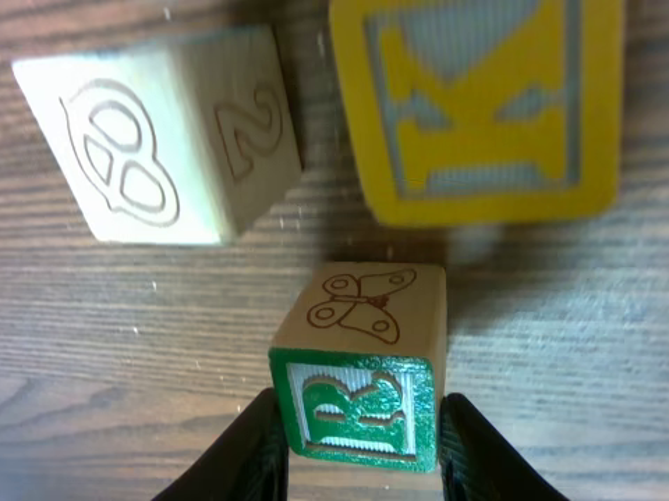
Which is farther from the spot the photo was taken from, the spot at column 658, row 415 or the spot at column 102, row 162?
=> The spot at column 658, row 415.
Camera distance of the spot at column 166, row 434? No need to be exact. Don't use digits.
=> Eighteen centimetres.
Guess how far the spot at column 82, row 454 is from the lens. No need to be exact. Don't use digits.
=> Twenty-two centimetres.
